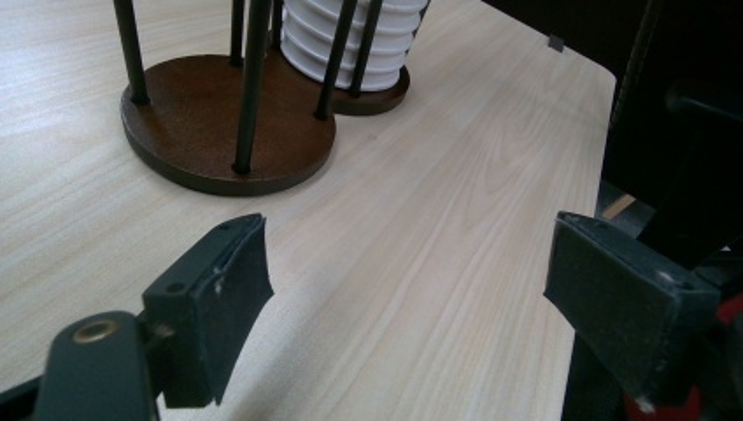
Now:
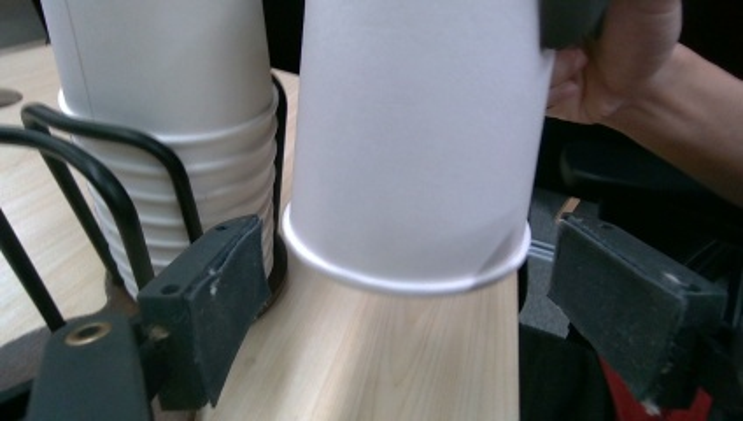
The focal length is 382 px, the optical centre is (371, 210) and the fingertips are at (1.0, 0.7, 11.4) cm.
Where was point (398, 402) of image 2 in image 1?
[489, 204]
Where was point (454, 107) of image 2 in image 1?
out of view
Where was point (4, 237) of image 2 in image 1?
out of view
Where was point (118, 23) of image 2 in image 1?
out of view
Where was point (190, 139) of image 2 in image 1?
out of view
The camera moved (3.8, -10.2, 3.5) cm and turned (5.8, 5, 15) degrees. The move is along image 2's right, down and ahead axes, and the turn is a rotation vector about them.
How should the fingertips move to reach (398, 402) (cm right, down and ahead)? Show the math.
Same point in image 1: (489, 204)
Lens distortion: small
Corrected for the turn = (489, 204) rotated by (-5.8, -5, -15) degrees = (453, 217)
Parallax in y = 217 − 402 = -185 px
Pixels from centre = 217 − 210 = 7 px
Depth = (focal length × move down − pixels from centre × move ahead) ÷ parallax = (382 × (-10.2) − 7 × 3.5) ÷ (-185) = (-3896.4 − 24.5) ÷ (-185) = -3920.9 ÷ (-185) = 21.2 cm
Right of the camera = (x − centre x) × depth ÷ focal length = (398 − 371) × 21.2 ÷ 382 = 1.5 cm
Down from the camera = (y − centre y) × depth ÷ focal length = (402 − 210) × 21.2 ÷ 382 = 10.7 cm
Offset = (right, down, depth) − fingertips = (1.5, 10.7, 21.2) − (1.0, 0.7, 11.4) = (0.5, 10.0, 9.8) cm
Between the fingers? no
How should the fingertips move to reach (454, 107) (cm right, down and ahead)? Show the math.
Same point in image 1: out of view, so can't triangulate
Depth ≈ 9.4 cm
Right of the camera = (x − centre x) × depth ÷ focal length = (454 − 371) × 9.4 ÷ 382 = 2.0 cm
Down from the camera = (y − centre y) × depth ÷ focal length = (107 − 210) × 9.4 ÷ 382 = -2.5 cm
Offset = (right, down, depth) − fingertips = (2.0, -2.5, 9.4) − (1.0, 0.7, 11.4) = (1.0, -3.2, -2.0) cm
Between the fingers? no
